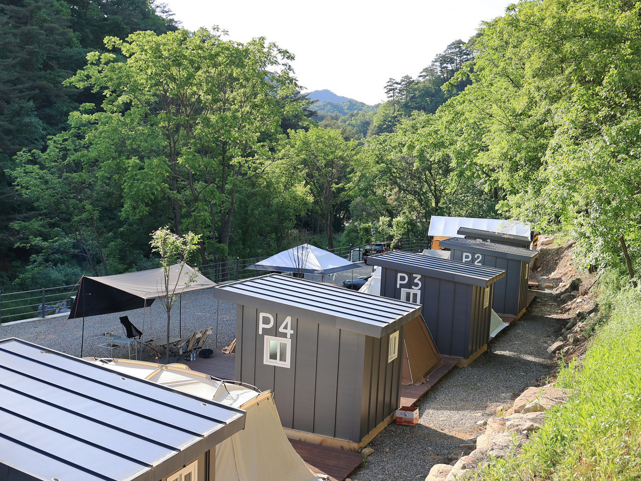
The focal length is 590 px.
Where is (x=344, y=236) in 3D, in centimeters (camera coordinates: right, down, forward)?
(149, -25, 3955)

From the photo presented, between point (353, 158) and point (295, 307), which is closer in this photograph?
point (295, 307)

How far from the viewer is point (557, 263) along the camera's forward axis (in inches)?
1137

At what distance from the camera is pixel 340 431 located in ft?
31.1

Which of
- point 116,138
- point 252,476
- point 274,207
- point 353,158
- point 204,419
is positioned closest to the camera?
point 204,419

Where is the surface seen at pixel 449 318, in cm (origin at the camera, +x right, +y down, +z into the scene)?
(316, 196, 1508)

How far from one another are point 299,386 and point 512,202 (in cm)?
1069

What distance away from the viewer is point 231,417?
5264 millimetres

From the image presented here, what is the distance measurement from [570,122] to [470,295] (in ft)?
15.0

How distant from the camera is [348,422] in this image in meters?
9.43

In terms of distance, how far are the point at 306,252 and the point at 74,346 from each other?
7638 millimetres

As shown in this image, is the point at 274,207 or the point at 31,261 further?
the point at 274,207

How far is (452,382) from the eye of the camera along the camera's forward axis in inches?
527

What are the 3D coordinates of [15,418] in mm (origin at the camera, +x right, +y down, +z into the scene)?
(-2526, 1476, 4586)

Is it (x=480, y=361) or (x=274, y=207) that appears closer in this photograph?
(x=480, y=361)

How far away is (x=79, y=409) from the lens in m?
4.98

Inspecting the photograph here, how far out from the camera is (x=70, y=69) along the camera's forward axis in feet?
109

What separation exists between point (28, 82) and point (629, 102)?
2818 centimetres

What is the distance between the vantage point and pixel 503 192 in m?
30.8

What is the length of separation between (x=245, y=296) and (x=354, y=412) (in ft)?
8.49

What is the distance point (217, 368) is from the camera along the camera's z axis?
1352cm

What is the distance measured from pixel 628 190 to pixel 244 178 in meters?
19.4

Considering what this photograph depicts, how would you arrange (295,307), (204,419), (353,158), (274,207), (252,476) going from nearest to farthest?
1. (204,419)
2. (252,476)
3. (295,307)
4. (274,207)
5. (353,158)
